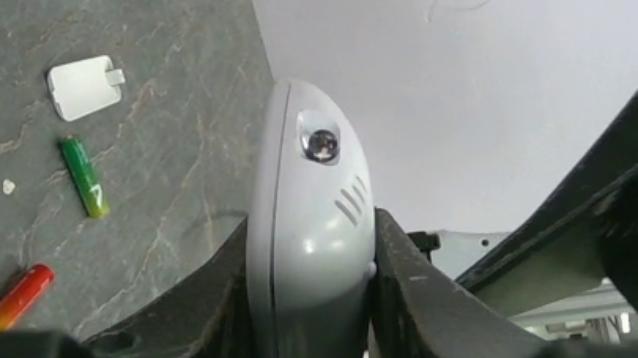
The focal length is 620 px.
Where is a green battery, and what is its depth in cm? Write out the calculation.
Location: (74, 153)
Opposite edges: (67, 137), (101, 217)
Size in pixels = sqrt((101 - 67)^2 + (217 - 137)^2) = 87 px
Actual size ≈ 4.4 cm
Distance from the camera = focal length * actual size / size in pixels = 620 * 4.4 / 87 = 31.4 cm
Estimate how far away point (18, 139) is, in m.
0.273
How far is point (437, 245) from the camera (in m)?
0.458
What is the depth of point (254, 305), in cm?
9.7
